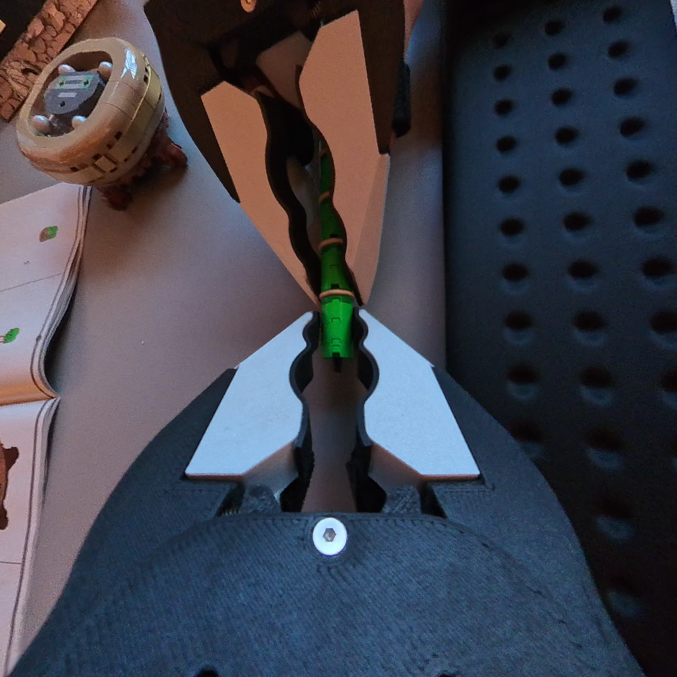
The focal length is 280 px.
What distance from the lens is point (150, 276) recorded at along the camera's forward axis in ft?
0.647

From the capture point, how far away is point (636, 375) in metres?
0.100

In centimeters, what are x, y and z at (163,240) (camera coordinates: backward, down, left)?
(-20.2, -7.0, 12.4)

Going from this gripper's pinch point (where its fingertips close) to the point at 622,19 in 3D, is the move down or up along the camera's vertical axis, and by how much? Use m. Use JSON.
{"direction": "up", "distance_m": 0.131}

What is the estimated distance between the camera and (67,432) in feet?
0.607

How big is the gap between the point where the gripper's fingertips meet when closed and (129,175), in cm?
17.8

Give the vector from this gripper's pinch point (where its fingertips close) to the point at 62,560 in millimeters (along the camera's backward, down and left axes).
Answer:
(-12, 143, 159)

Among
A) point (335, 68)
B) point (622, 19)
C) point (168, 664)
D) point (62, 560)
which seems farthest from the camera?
point (62, 560)

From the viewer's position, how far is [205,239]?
0.630 ft

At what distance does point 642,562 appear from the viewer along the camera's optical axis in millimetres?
89

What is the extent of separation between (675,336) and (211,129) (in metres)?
0.192

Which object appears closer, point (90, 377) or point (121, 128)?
point (121, 128)

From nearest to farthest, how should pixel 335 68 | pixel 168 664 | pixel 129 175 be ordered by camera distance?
pixel 168 664 → pixel 335 68 → pixel 129 175

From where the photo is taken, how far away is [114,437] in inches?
6.89

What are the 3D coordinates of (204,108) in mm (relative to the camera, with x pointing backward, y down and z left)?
(-115, -93, 54)

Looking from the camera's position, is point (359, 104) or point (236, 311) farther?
point (236, 311)

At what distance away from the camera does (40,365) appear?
0.614 ft

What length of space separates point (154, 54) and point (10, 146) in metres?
0.175

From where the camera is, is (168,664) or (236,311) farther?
(236,311)

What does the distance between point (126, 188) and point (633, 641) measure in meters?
0.352

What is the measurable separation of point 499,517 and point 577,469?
0.217 ft

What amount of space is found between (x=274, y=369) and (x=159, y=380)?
0.122 meters

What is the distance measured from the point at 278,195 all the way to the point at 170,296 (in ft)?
0.374

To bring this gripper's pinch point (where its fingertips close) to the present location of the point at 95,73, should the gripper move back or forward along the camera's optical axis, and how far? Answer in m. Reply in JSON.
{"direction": "forward", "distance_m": 0.021}

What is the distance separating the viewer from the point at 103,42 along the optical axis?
0.582 feet

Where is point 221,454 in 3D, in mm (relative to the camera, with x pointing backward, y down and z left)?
(-68, 28, 28)

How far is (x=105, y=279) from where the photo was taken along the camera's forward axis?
20.8cm
